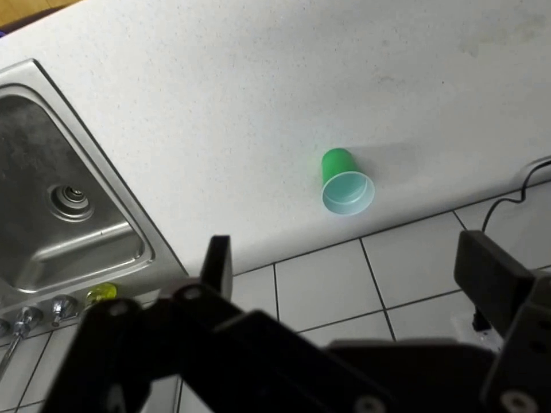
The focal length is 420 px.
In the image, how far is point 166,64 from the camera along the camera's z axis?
27.06 inches

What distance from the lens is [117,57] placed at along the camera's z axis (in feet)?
2.218

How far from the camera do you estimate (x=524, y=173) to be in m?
0.855

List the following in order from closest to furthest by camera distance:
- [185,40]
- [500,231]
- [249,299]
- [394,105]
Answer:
[185,40]
[394,105]
[500,231]
[249,299]

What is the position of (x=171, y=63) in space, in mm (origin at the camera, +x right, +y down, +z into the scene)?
(-173, -237, 687)

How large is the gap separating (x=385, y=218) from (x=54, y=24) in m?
0.708

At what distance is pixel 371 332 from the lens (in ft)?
2.479

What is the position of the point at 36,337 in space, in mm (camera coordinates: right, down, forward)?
(-608, 333, 1054)

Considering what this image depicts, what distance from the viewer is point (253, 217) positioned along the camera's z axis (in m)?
0.887

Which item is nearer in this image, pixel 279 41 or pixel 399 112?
pixel 279 41

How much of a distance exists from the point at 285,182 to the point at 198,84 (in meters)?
0.256

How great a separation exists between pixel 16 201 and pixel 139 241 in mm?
301

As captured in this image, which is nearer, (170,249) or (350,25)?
(350,25)

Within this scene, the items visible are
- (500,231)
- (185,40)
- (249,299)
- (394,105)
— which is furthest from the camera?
(249,299)

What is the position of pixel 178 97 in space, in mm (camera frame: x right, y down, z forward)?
(-169, -189, 722)

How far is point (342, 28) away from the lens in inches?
26.39

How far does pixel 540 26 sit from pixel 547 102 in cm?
14.4

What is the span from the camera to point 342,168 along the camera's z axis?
734 millimetres

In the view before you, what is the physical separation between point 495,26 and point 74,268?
3.259 feet

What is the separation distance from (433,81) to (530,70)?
0.165 metres

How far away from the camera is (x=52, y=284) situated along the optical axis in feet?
3.220

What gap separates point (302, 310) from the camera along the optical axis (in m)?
0.844
